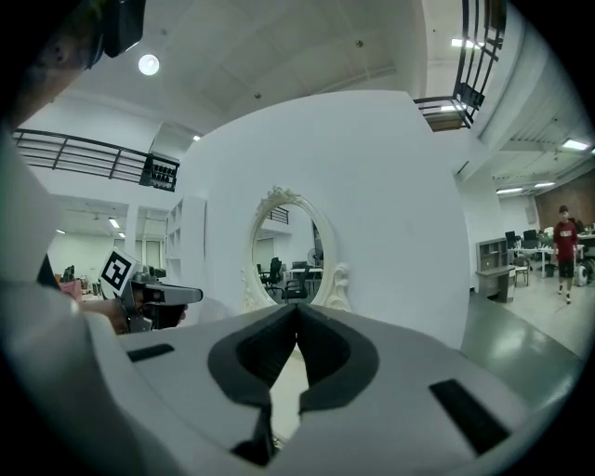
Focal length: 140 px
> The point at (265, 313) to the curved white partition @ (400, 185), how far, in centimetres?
63.5 cm
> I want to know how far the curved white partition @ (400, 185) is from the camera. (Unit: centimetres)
47.2 cm
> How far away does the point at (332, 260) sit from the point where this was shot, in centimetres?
57.1 cm
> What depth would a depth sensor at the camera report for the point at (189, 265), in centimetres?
114.5 cm
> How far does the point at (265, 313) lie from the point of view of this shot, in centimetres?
8.8 cm
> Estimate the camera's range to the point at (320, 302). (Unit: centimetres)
57.3 cm
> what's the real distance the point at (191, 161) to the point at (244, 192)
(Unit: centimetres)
195.1 cm
